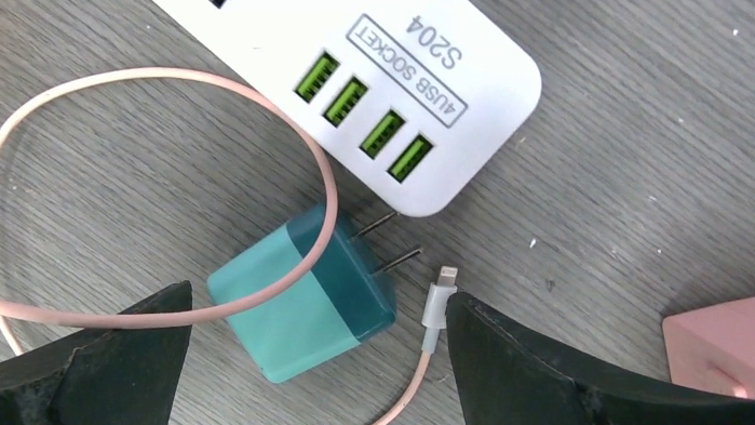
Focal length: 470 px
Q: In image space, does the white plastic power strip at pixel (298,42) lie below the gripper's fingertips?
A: no
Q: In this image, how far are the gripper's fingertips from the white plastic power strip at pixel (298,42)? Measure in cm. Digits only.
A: 7.6
